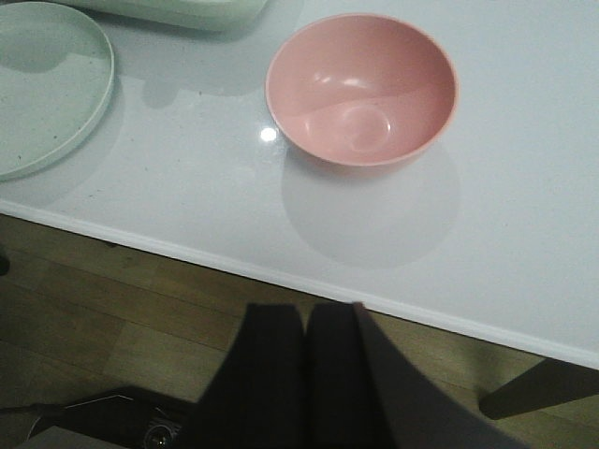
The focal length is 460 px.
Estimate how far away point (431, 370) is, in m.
1.033
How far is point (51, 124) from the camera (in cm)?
38.4
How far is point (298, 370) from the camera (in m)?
0.084
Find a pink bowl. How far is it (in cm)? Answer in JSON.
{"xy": [362, 88], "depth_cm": 38.5}
